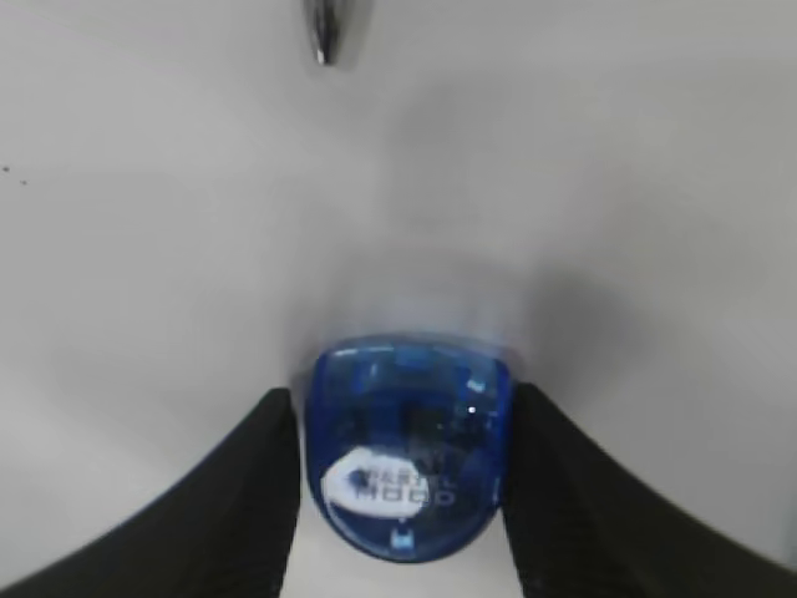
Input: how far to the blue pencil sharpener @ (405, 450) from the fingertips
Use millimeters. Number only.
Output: 17
